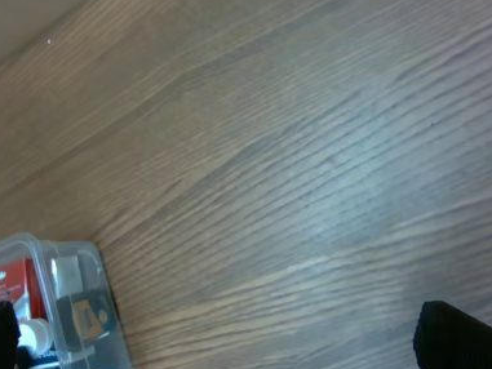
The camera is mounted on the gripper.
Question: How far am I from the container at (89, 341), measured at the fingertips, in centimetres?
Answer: Looks like 35.5 cm.

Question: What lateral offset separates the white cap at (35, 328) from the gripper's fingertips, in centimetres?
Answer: Maybe 16.7 cm to the left.

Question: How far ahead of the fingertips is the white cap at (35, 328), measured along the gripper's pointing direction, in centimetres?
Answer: Approx. 22.4 cm.

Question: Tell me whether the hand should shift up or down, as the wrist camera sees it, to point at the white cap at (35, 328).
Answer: Camera frame says down.

